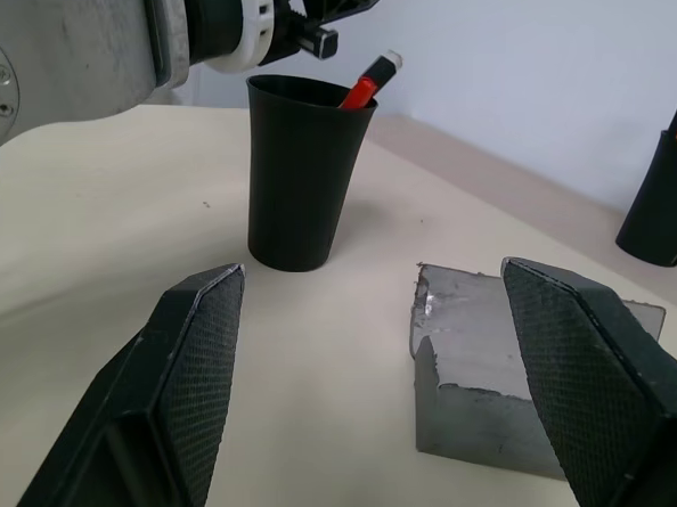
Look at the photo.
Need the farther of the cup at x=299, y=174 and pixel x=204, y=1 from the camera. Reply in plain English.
It would be the cup at x=299, y=174.
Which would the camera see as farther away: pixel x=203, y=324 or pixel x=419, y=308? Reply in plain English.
I think pixel x=419, y=308.
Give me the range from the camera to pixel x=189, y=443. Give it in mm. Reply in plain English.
Looks like 67mm.
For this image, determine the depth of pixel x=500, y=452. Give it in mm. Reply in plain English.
That's 199mm.
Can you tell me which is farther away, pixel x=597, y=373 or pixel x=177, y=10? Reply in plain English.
My answer is pixel x=177, y=10.
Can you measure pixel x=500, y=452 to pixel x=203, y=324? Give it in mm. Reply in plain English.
Close to 173mm.
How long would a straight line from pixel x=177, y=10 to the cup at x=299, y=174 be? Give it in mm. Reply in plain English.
I'd say 117mm.
